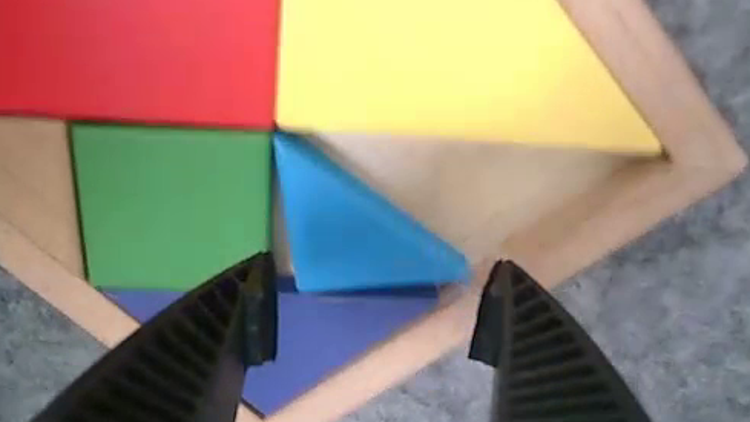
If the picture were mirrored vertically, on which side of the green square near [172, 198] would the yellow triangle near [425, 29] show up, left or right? Right
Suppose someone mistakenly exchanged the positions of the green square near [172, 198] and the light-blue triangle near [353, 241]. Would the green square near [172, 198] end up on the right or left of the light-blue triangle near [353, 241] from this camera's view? Right
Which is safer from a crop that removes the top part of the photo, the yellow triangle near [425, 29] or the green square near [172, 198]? The green square
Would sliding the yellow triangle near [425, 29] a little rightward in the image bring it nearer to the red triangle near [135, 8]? No
